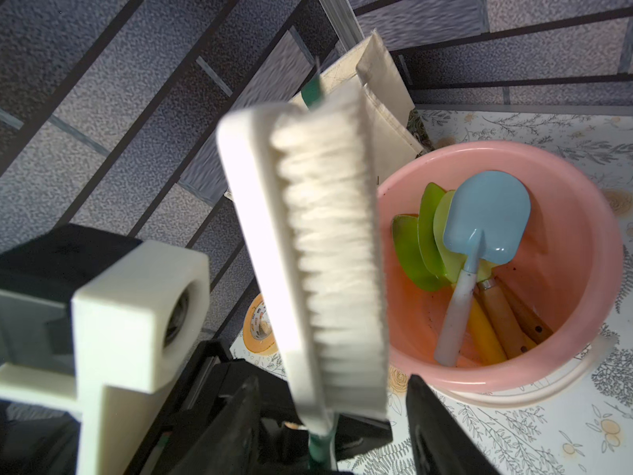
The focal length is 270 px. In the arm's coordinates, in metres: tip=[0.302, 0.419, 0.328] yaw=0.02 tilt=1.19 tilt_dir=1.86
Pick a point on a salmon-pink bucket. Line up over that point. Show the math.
Salmon-pink bucket: at (612, 247)
Spot straight below the gripper: (332, 391)
Error right in the image ≈ 0.134 m
Error up in the image ≈ 0.085 m
Image right, in the arm's axes = (cos(yaw), sin(yaw)) = (cos(0.02), sin(0.02)) = (1.000, 0.020)
Image up, in the arm's axes = (-sin(yaw), cos(yaw)) = (-0.020, 1.000)
Move = error right · image right + error up · image up = 0.134 · (1.000, 0.020) + 0.085 · (-0.020, 1.000) = (0.132, 0.088) m
Goal = tip + move = (0.302, 0.419) + (0.132, 0.088) = (0.434, 0.507) m
Length of the move = √(0.132² + 0.088²) = 0.159 m
Lined up to begin with (within 0.02 m)? 0.159 ≥ 0.02, so no
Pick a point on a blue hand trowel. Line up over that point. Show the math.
Blue hand trowel: at (485, 221)
Spot straight below the gripper: (332, 391)
Error right in the image ≈ 0.076 m
Error up in the image ≈ 0.163 m
Image right, in the arm's axes = (cos(yaw), sin(yaw)) = (cos(0.02), sin(0.02)) = (1.000, 0.020)
Image up, in the arm's axes = (-sin(yaw), cos(yaw)) = (-0.020, 1.000)
Move = error right · image right + error up · image up = 0.076 · (1.000, 0.020) + 0.163 · (-0.020, 1.000) = (0.073, 0.165) m
Goal = tip + move = (0.302, 0.419) + (0.073, 0.165) = (0.375, 0.584) m
Length of the move = √(0.073² + 0.165²) = 0.180 m
Lined up to begin with (within 0.02 m)? 0.180 ≥ 0.02, so no
